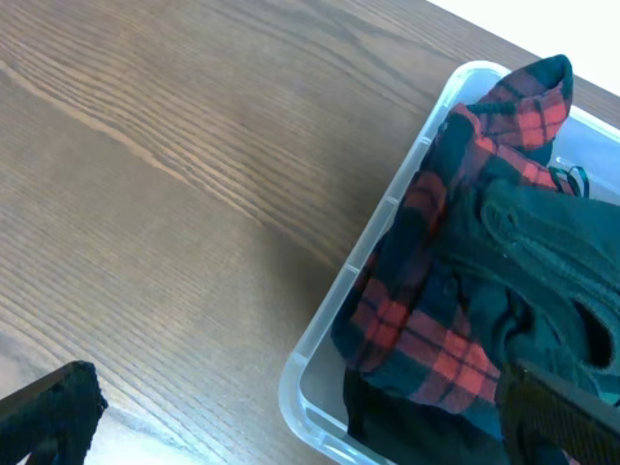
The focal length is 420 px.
### depth from camera for the spot at pixel (144, 320)
Roughly 13.2 inches.

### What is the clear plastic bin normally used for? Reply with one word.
Storage

### Which one is closer up, the spot at pixel (32, 284) or the dark green cloth at (596, 258)?
The dark green cloth at (596, 258).

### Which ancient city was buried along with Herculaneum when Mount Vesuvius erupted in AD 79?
Pompeii was buried by the eruption.

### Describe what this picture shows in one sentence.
A clear plastic bin holding red and dark plaid fabric and dark green fabric sits on a brown wood-grain surface, with black gripper fingers at the lower edges of the view.

### Given the spot at pixel (478, 292) and the spot at pixel (48, 149), return the one closer to the camera.
The spot at pixel (478, 292).

### For the tabletop at (105, 168) and the check cloth at (492, 142), whose distance to the camera is larger?
The tabletop.

